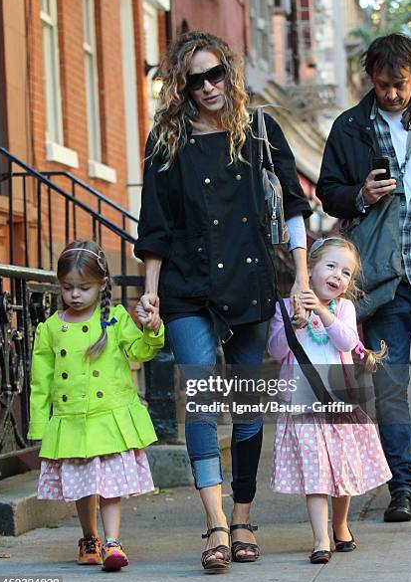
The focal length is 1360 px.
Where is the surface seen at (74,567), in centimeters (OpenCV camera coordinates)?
(-51, 108, 531)

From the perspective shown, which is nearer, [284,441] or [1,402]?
[284,441]

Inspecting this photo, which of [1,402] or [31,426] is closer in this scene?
[31,426]

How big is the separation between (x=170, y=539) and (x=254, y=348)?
119 centimetres

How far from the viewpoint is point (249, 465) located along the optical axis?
531 cm

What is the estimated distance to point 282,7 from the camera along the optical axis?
26.0m

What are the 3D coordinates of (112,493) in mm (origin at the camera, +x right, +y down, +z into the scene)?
(-357, 784, 5238)

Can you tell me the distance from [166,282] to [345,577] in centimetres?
131

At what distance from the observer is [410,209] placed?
20.4 ft

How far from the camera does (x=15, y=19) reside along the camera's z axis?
10.5 metres

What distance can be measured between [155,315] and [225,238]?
413 mm

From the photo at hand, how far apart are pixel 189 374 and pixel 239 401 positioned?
0.77 ft

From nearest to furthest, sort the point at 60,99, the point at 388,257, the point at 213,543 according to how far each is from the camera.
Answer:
the point at 213,543
the point at 388,257
the point at 60,99

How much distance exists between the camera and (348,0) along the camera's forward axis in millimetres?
40561

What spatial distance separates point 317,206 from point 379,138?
20487mm

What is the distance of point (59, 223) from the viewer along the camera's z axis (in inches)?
452

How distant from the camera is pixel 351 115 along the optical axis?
6296mm

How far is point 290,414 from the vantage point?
530 centimetres

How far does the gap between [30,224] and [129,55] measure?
15.8ft

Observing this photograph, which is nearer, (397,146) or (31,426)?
(31,426)

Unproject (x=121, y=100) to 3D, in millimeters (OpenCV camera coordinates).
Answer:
(-868, -1973, 14090)

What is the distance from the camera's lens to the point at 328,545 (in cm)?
514

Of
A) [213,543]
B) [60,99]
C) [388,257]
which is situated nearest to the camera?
[213,543]
